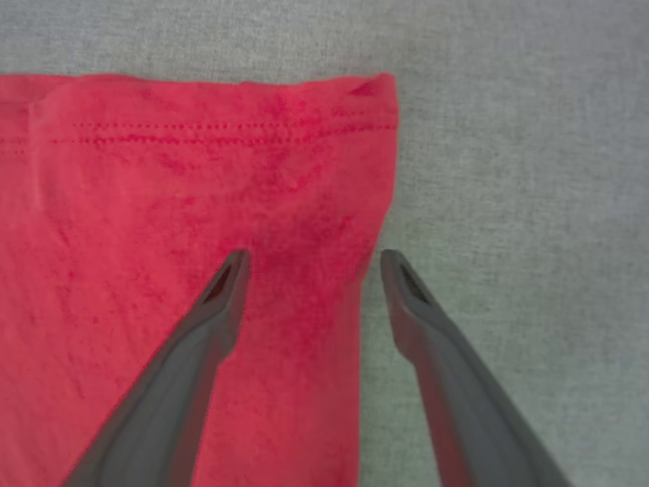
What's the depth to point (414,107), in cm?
Around 13.9 cm
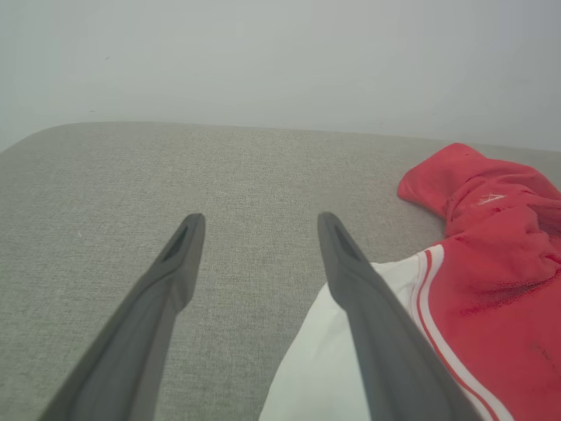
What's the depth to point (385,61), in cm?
Around 55.7 cm
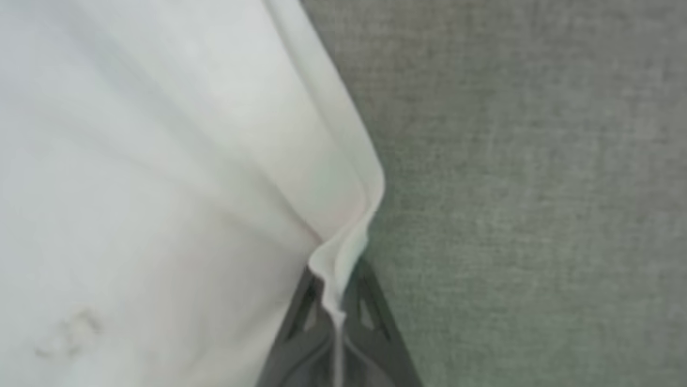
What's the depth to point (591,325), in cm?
Around 10.0 cm
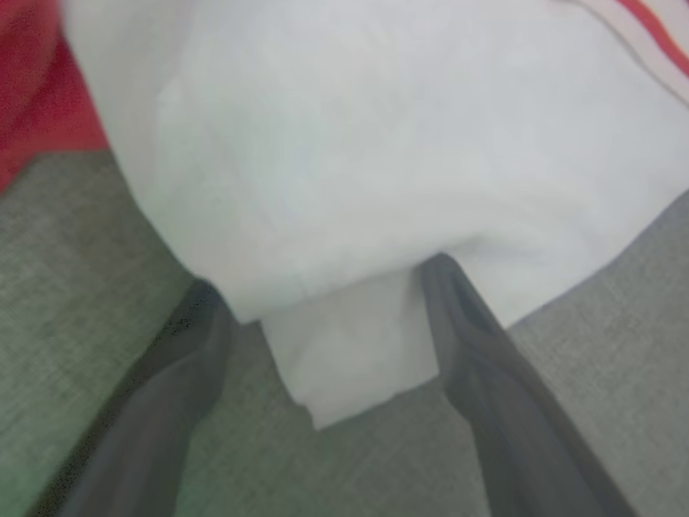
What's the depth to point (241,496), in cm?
Around 8.7 cm
